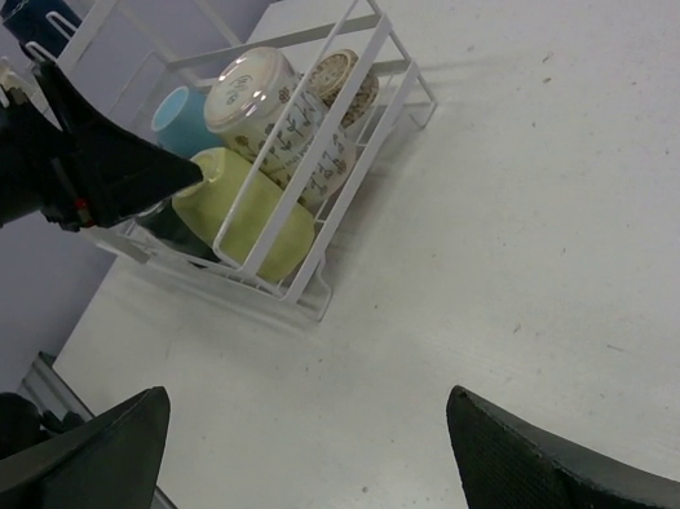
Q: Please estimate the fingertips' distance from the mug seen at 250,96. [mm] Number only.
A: 315
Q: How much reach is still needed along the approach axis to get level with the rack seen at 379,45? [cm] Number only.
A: 37.5
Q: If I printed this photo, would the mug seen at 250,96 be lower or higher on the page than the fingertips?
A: Higher
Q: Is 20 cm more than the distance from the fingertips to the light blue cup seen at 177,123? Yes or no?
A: No
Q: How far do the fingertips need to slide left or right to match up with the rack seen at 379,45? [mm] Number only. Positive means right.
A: 60
